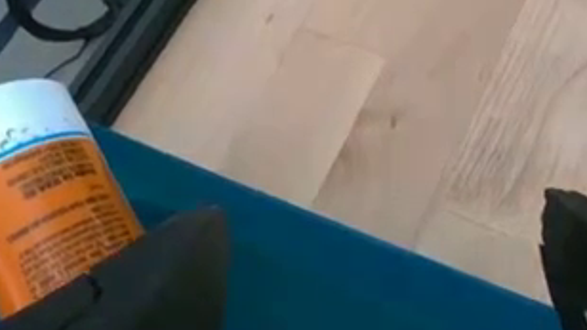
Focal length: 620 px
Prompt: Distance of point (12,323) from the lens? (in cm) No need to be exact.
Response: 7 cm from the camera.

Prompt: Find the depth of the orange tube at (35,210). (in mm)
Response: 184 mm from the camera.

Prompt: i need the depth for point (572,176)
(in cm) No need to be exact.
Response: The depth is 24 cm.

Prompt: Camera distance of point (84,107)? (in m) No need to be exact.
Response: About 0.30 m from the camera.

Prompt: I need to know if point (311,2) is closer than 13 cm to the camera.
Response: No.

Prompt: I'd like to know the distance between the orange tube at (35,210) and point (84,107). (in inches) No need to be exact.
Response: Roughly 5 in in a straight line.

